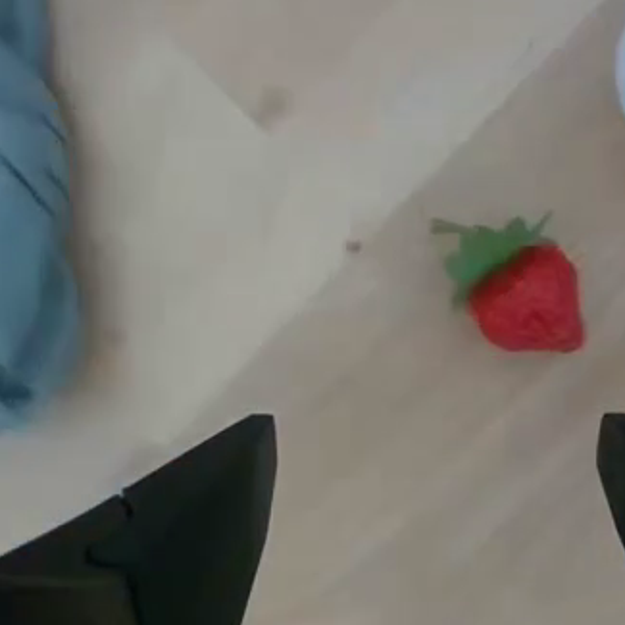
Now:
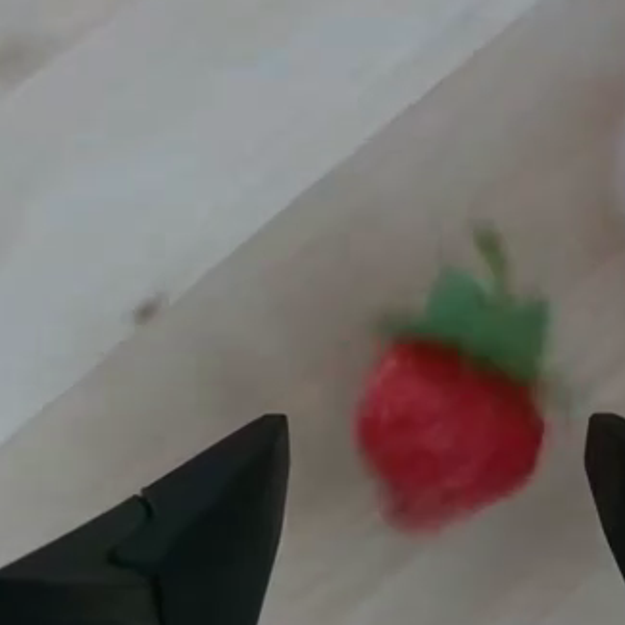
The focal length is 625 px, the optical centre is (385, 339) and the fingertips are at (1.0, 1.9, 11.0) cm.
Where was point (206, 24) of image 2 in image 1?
[376, 76]
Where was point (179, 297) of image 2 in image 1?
[372, 237]
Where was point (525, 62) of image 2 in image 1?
[566, 76]
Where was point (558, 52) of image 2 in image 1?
[587, 68]
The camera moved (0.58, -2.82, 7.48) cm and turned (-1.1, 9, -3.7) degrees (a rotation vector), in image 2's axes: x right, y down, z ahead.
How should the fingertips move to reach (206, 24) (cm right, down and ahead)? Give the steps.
In image 1: (376, 76)
Lens distortion: small
Corrected for the turn = (376, 76) rotated by (1.1, -9, 3.7) degrees = (294, 55)
Shift in x = 294 - 206 = 88 px
Pixels from centre = 294 - 385 = -91 px
Depth = (focal length · move right - pixels from centre · move ahead) / shift = (625 · 0.58 - (-91) · 7.48) / 88 = (362.5 - (-680.68)) / 88 = 1043.18 / 88 = 11.9 cm
Right of the camera = (x - centre x) · depth / focal length = (206 - 385) · 11.9 / 625 = -3.4 cm
Down from the camera = (y - centre y) · depth / focal length = (24 - 339) · 11.9 / 625 = -6.0 cm
From the fingertips = (right, down, depth) - fingertips = (-3.4, -6.0, 11.9) - (1.0, 1.9, 11.0) = (-4.4, -7.9, 0.9) cm
Is that point where the fingertips would close? no
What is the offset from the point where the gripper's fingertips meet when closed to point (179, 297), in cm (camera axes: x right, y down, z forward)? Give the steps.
In image 1: (372, 237)
Lens distortion: small
Corrected for the turn = (372, 237) rotated by (1.1, -9, 3.7) degrees = (280, 219)
Shift in x = 280 - 179 = 101 px
Pixels from centre = 280 - 385 = -105 px
Depth = (focal length · move right - pixels from centre · move ahead) / shift = (625 · 0.58 - (-105) · 7.48) / 101 = (362.5 - (-785.4)) / 101 = 1147.9 / 101 = 11.4 cm
Right of the camera = (x - centre x) · depth / focal length = (179 - 385) · 11.4 / 625 = -3.8 cm
Down from the camera = (y - centre y) · depth / focal length = (297 - 339) · 11.4 / 625 = -0.8 cm
From the fingertips = (right, down, depth) - fingertips = (-3.8, -0.8, 11.4) - (1.0, 1.9, 11.0) = (-4.8, -2.7, 0.4) cm
Is that point where the fingertips would close? no
